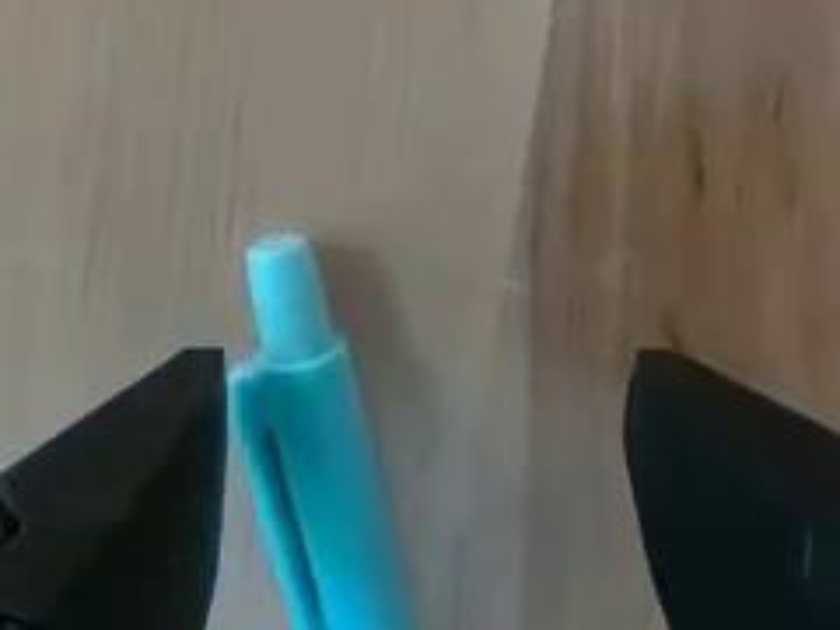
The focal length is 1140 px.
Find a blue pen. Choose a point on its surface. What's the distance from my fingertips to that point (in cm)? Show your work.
Where the fingertips would meet: at (449, 407), depth: about 11.0 cm
Blue pen: at (292, 390), depth: about 11.2 cm
Ahead = object depth - fingertip depth = 11.2 - 11.0 = 0.2 cm
Right of the fingertips: about -1.5 cm
Down from the fingertips: about -0.1 cm
Total distance = sqrt(ahead^2 + right^2 + down^2) = sqrt(0.2^2 + (-1.5)^2 + (-0.1)^2) = 1.5 cm
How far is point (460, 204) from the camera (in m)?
0.11
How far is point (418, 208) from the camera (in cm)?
11.2
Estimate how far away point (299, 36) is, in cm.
10.9
